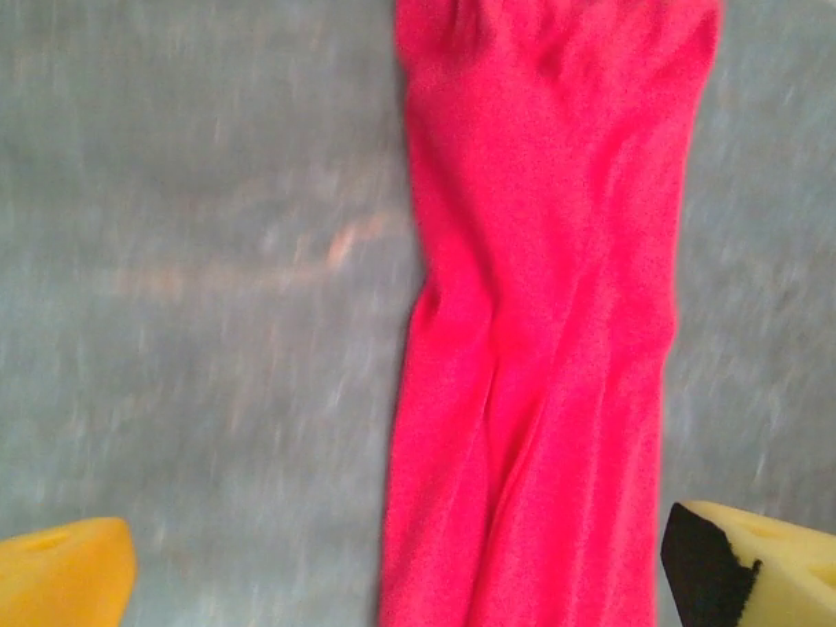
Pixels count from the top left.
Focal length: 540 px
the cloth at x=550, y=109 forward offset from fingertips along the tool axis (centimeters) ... 19.3
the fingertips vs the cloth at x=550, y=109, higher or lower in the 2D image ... lower
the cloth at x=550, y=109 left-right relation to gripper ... right
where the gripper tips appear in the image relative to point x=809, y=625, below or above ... above
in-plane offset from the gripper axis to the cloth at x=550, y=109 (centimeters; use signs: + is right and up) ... [6.8, 5.6]
